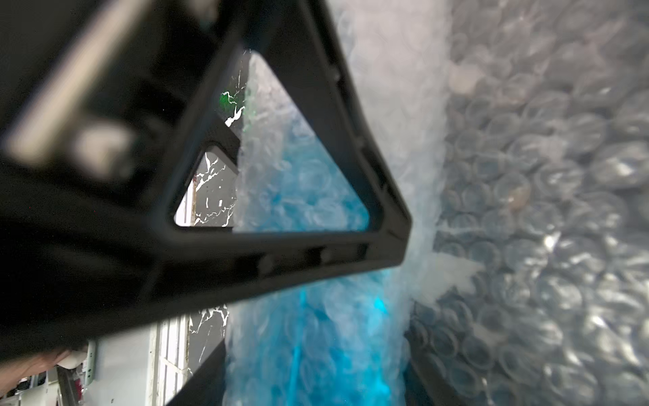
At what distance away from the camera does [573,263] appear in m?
0.07

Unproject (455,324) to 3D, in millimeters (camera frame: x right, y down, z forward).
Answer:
(51, 40, 82)

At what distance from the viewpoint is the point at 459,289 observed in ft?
0.27

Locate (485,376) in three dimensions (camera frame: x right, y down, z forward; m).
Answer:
(0.057, 0.053, 0.076)

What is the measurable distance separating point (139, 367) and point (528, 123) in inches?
16.11

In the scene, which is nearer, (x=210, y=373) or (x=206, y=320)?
(x=210, y=373)

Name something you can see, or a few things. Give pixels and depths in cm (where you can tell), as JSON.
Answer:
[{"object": "bubble wrap", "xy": [544, 176], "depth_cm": 7.1}, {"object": "wrapped bottle", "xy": [308, 196]}]

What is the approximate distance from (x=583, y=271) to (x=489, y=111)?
0.05 metres

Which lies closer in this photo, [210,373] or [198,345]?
[210,373]

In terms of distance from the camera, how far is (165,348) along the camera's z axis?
24.0 centimetres

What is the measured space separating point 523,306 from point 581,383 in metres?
0.02

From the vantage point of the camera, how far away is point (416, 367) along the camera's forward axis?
0.07m

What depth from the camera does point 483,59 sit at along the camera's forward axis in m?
0.08

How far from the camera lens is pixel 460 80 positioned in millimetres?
87

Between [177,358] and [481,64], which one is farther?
[177,358]

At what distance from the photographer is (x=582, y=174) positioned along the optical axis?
6.6 centimetres

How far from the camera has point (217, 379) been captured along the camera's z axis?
0.225ft
